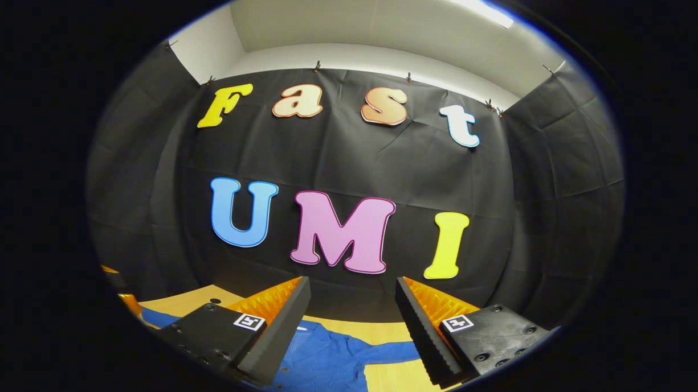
Need to know the nearer one: pixel column 327, row 118 or pixel column 228, row 209.
In the depth comparison of pixel column 327, row 118 and pixel column 228, row 209, the closer one is pixel column 228, row 209.

Does the gap between the lens and pixel column 490, row 229 exceed 0.3 m?
Yep

is pixel column 204, row 243 more distant from the lens than pixel column 358, row 332
Yep

Could you work out the distance between pixel column 359, row 300 and pixel column 496, row 159?
The distance separating pixel column 359, row 300 and pixel column 496, row 159 is roughly 1.077 m.

Estimate the distance between the camera and pixel column 496, row 159.
Looking through the camera, pixel column 496, row 159 is about 0.761 m away.

I want to know how far pixel column 359, row 300 is from the camera.
Pixel column 359, row 300 appears at a camera distance of 0.650 m.

